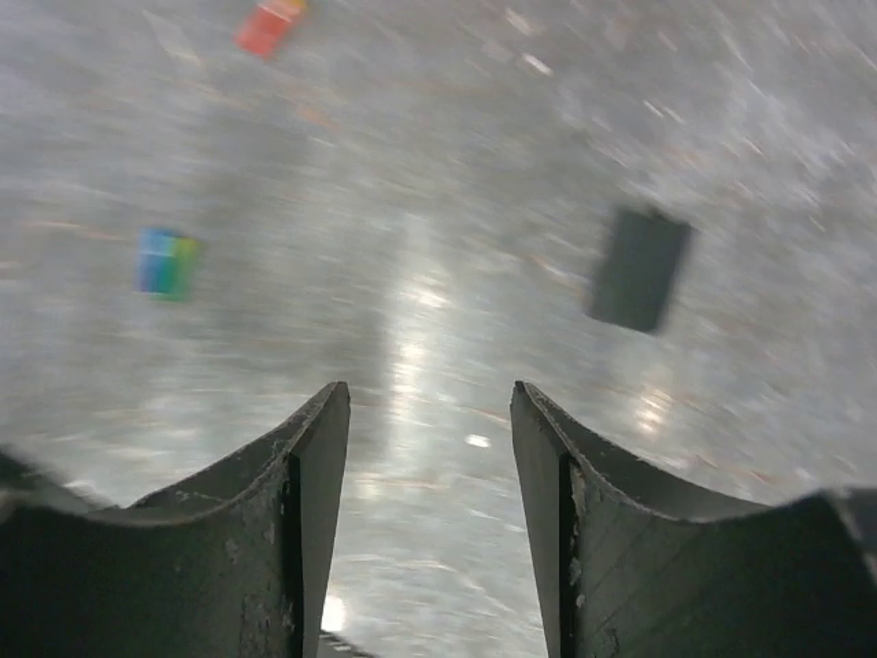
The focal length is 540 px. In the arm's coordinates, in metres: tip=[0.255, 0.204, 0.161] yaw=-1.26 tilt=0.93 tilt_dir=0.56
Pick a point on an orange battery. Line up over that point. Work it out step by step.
Orange battery: at (263, 30)
Where the gripper would land: (515, 365)
Gap right in the picture: about -0.148 m
Gap up in the picture: about 0.202 m
Picture right, in the arm's axes = (cos(yaw), sin(yaw)) = (cos(-1.26), sin(-1.26)) = (0.306, -0.952)
Picture up, in the arm's axes = (-sin(yaw), cos(yaw)) = (0.952, 0.306)
Move = gap right * picture right + gap up * picture up = -0.148 * (0.306, -0.952) + 0.202 * (0.952, 0.306) = (0.147, 0.203) m
New position = tip + move = (0.255, 0.204) + (0.147, 0.203) = (0.402, 0.407) m
Distance to move = sqrt(0.147^2 + 0.203^2) = 0.251 m
Lined up before moving (within 0.02 m)? 0.251 >= 0.02, so no
